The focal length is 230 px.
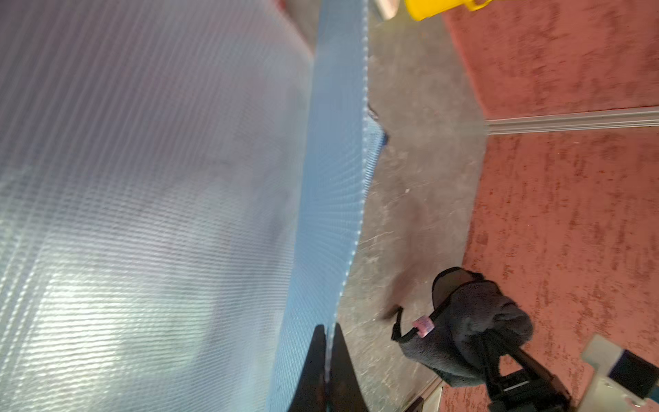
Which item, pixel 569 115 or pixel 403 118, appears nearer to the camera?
pixel 403 118

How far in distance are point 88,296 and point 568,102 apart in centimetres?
89.1

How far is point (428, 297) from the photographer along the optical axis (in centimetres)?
53.2

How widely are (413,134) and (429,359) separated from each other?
12.42 inches

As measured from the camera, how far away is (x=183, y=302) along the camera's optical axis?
148 mm

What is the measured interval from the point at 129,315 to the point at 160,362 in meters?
0.039

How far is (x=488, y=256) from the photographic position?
707mm

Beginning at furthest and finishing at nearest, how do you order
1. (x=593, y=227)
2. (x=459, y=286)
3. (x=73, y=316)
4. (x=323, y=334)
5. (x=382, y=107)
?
(x=593, y=227)
(x=459, y=286)
(x=382, y=107)
(x=73, y=316)
(x=323, y=334)

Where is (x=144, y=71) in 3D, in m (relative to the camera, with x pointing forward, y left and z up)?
(0.120, 0.095, 0.064)

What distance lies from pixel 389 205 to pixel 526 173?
60.0cm

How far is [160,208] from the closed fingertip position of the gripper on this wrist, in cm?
11.2

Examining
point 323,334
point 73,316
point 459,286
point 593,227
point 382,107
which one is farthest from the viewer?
point 593,227

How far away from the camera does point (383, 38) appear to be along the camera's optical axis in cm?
28.0

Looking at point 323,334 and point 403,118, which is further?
point 403,118

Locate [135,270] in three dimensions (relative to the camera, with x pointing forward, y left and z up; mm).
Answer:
(126, 105, -34)

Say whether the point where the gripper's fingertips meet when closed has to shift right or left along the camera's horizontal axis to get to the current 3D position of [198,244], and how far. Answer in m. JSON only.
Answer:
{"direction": "left", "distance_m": 0.084}

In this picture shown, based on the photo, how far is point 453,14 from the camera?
40.2 cm

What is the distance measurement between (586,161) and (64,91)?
0.941 m

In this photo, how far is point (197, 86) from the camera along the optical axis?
0.453 ft

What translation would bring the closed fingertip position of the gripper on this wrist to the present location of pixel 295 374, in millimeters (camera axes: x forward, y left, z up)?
(28, 17, -35)

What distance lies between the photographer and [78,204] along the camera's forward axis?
10.7 centimetres

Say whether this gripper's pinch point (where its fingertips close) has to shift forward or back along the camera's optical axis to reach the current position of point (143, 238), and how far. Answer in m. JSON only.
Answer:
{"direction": "forward", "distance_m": 0.031}

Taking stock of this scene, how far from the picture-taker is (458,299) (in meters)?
0.321

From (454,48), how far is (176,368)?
0.585m

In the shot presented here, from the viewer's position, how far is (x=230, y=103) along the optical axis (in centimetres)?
15.3

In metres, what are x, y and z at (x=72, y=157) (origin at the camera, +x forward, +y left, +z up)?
(0.105, 0.117, 0.020)
